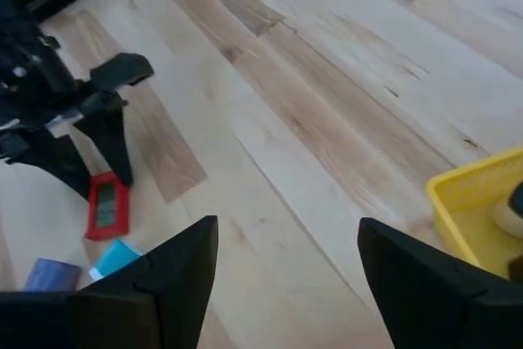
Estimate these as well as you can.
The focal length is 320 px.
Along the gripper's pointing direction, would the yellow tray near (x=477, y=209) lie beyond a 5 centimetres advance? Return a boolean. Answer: true
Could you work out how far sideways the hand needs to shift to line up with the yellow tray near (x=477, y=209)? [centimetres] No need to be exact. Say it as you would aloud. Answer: right: fifteen centimetres
